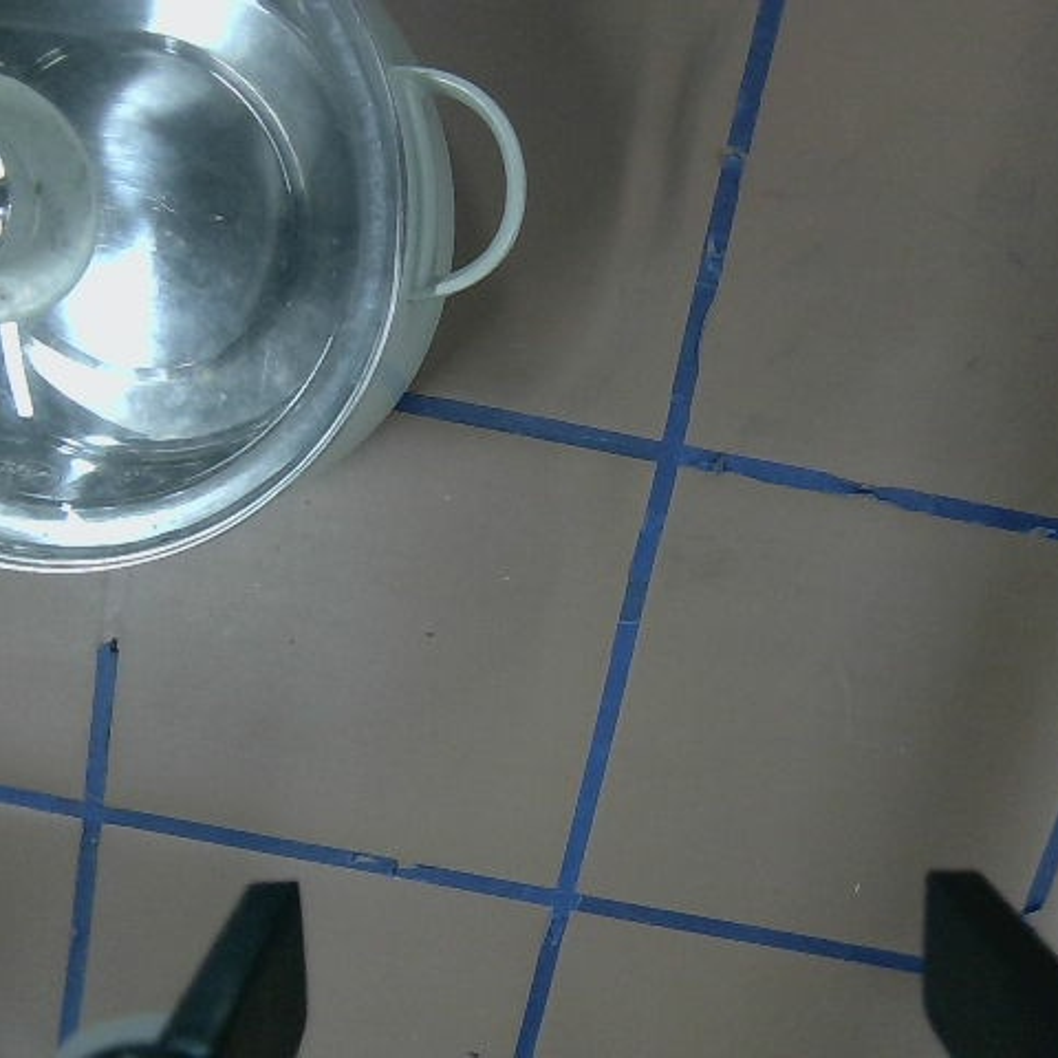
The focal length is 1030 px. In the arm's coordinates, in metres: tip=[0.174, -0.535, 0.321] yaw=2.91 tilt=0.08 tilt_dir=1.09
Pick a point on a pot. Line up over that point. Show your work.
Pot: at (137, 236)
Going straight down, the gripper lands at: (571, 520)
Gap right in the image ≈ -0.166 m
Gap up in the image ≈ 0.127 m
Image right, in the arm's axes = (cos(yaw), sin(yaw)) = (cos(2.91), sin(2.91)) = (-0.973, 0.230)
Image up, in the arm's axes = (-sin(yaw), cos(yaw)) = (-0.230, -0.973)
Move = gap right × image right + gap up × image up = -0.166 × (-0.973, 0.230) + 0.127 × (-0.230, -0.973) = (0.132, -0.162) m
Goal = tip + move = (0.174, -0.535) + (0.132, -0.162) = (0.306, -0.697) m
Distance to move = √(0.132² + (-0.162)²) = 0.209 m
Lined up before the move (within 0.02 m)? 0.209 ≥ 0.02, so no
